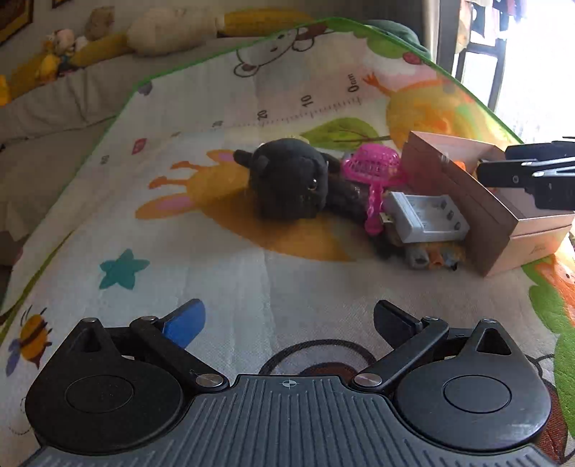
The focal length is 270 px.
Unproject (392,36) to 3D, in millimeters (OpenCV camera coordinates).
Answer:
(250, -482, 480)

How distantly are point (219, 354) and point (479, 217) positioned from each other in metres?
0.249

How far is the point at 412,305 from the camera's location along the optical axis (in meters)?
0.186

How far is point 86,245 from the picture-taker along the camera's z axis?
20.5cm

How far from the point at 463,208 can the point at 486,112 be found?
36.3cm

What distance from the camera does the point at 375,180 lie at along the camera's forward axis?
0.289m

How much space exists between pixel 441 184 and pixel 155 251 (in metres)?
0.295

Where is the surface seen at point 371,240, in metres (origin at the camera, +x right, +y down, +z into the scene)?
(0.077, 0.003, 0.240)

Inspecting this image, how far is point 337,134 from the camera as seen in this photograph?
1.533 feet

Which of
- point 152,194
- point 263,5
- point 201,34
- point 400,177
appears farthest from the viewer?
point 263,5

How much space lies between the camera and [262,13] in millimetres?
796

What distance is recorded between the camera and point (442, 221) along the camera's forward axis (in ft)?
0.733

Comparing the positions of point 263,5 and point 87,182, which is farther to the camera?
point 263,5

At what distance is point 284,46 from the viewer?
1.754 feet

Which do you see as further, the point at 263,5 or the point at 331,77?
the point at 263,5

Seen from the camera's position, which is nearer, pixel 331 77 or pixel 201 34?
pixel 331 77

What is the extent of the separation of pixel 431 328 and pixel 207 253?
0.176 meters

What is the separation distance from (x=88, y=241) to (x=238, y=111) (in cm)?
45.7

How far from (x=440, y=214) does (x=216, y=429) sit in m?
0.254

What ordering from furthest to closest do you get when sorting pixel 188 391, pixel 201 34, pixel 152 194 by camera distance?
pixel 201 34
pixel 152 194
pixel 188 391

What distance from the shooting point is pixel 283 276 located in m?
0.204

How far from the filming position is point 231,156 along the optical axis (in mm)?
352

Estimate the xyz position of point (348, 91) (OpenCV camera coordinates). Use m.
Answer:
(0.120, -0.293, 0.478)
